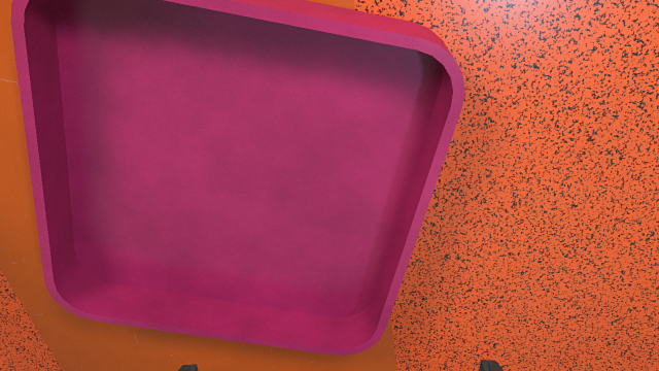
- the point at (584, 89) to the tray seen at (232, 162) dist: 8.9 inches
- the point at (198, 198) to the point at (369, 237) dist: 4.9 inches
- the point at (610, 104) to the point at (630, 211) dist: 3.5 inches
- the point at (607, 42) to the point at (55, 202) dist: 14.0 inches
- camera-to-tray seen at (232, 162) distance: 13.3 inches
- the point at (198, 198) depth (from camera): 13.9 inches
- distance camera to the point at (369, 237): 14.5 inches
